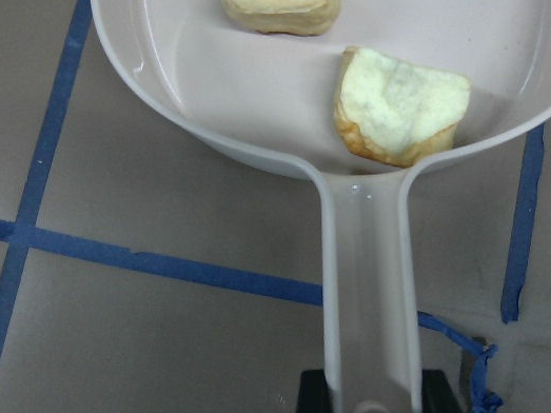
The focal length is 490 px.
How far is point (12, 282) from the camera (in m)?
0.231
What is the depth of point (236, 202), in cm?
23.8
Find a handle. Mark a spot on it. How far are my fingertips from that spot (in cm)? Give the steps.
Where the fingertips would meet: pixel (371, 403), depth ~ 16.0 cm
Handle: pixel (371, 341), depth ~ 16.0 cm
Ahead = object depth - fingertip depth = 16.0 - 16.0 = 0.0 cm
Right of the fingertips ~ 0.0 cm
Down from the fingertips ~ -2.0 cm
Total distance = sqrt(ahead**2 + right**2 + down**2) = sqrt(0.0**2 + 0.0**2 + (-2.0)**2) = 2.0 cm
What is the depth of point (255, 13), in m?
0.223
